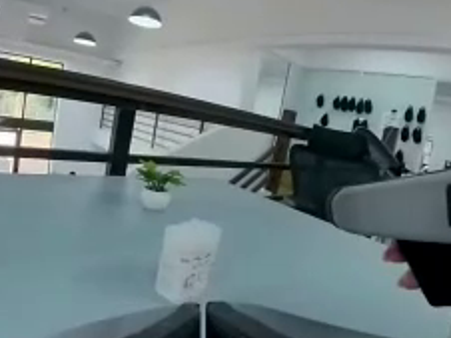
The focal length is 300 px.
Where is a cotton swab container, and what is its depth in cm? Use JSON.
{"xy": [188, 263], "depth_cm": 31.0}
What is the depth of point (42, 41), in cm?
551.6
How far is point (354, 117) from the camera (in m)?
4.696
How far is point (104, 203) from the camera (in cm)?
59.5
